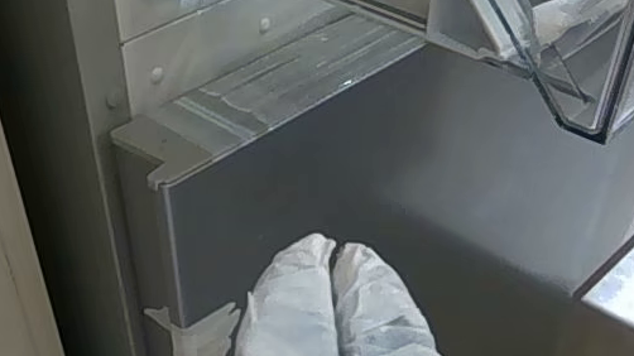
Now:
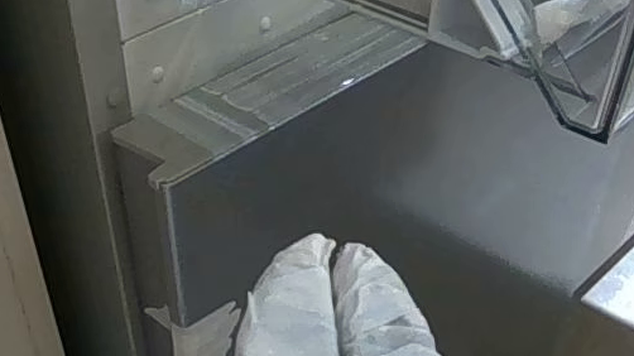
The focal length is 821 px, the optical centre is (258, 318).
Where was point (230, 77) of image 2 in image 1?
[229, 78]
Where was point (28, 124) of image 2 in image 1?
[27, 126]
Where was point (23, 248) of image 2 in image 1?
[23, 249]
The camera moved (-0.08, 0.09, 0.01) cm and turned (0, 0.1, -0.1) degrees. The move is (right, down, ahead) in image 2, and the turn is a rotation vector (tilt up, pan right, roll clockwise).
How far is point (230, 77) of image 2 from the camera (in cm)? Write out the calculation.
Same point in image 1: (229, 78)
Lens distortion: small
Corrected for the turn = (229, 78) rotated by (0, -0.1, 0.1) degrees = (228, 78)
Disparity in x = 228 - 230 = -2 px, too small to triangulate
Depth by eye ≈ 48.8 cm
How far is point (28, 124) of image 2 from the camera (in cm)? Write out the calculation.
Same point in image 1: (27, 126)
Lens distortion: small
Corrected for the turn = (27, 126) rotated by (0, -0.1, 0.1) degrees = (26, 126)
Disparity in x = 26 - 28 = -2 px, too small to triangulate
Depth by eye ≈ 44.7 cm
